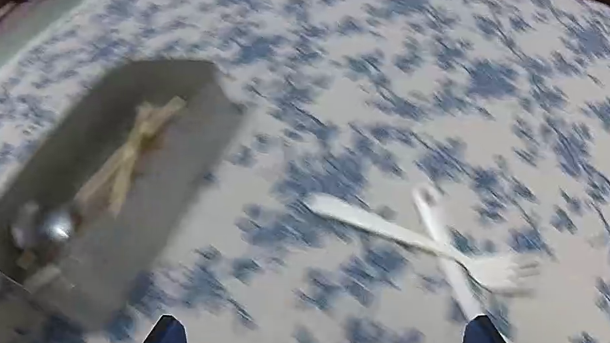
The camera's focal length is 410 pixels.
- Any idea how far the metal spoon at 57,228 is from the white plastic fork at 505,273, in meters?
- 0.312m
